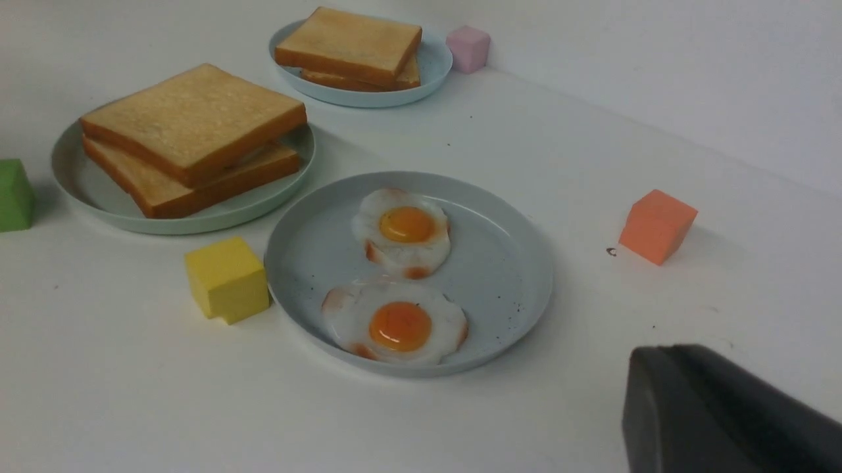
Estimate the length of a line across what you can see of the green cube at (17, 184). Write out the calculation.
Physical span ≈ 4.6 cm
Endpoints: (17, 159), (17, 230)
Span in the image = 230 - 159 = 71 px
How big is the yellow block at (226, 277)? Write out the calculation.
Physical span ≈ 4.8 cm
Endpoints: (214, 243), (242, 319)
Span in the image = √((242 - 214)² + (319 - 243)²) = 81 px
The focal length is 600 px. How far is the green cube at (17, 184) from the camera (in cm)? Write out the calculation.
Distance = focal length · physical span / span in the image = 600 · 4.6 / 71 = 38.9 cm
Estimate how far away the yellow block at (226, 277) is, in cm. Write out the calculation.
Distance = focal length · physical span / span in the image = 600 · 4.8 / 81 = 35.6 cm
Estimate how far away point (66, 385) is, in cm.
31.4
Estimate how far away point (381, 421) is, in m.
0.316
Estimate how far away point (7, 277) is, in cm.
36.5
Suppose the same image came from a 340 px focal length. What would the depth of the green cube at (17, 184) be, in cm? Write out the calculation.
Distance = focal length · physical span / span in the image = 340 · 4.6 / 71 = 22.0 cm
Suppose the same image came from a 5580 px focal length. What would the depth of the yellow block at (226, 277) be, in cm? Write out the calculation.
Distance = focal length · physical span / span in the image = 5580 · 4.8 / 81 = 330.7 cm
